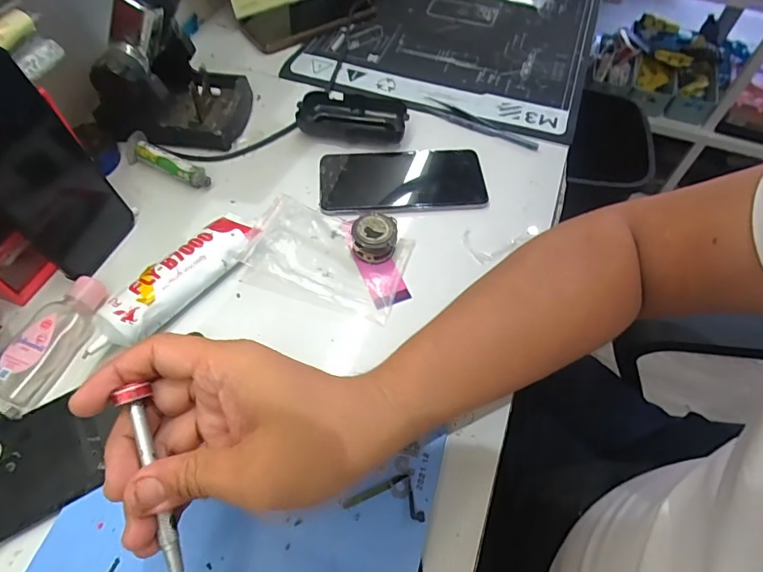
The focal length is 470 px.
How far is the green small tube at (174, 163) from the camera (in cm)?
45.6
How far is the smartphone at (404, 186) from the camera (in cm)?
45.4
